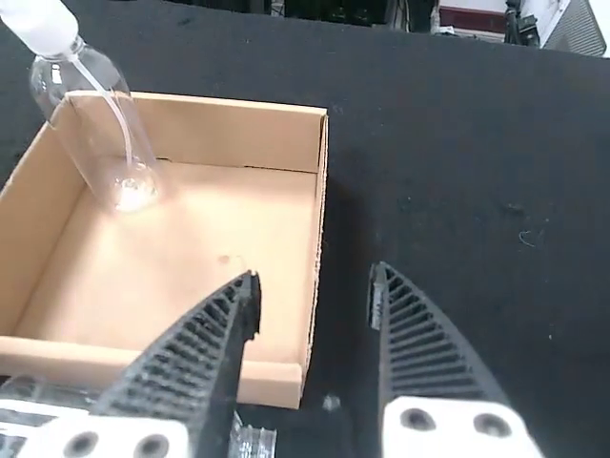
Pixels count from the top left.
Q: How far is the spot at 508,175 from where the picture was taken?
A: 10.5 inches
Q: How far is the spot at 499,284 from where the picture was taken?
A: 8.9 inches
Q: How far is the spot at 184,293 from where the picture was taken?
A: 8.7 inches
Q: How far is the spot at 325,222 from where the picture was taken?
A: 9.7 inches
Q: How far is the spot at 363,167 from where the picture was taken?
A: 10.7 inches
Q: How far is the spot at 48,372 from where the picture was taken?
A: 6.8 inches
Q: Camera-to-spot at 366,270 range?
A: 9.1 inches
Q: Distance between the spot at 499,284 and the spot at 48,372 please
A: 8.4 inches
